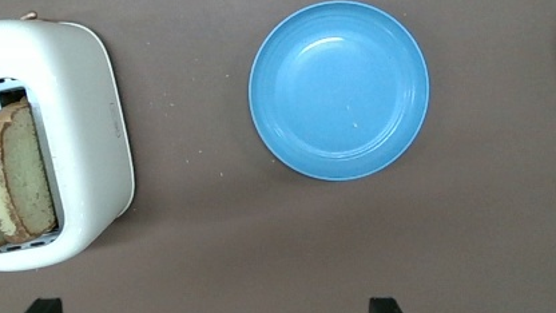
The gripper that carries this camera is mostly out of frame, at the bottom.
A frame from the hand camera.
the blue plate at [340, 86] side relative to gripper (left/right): right
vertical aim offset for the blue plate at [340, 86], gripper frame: up by 55 mm
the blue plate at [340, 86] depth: 588 mm
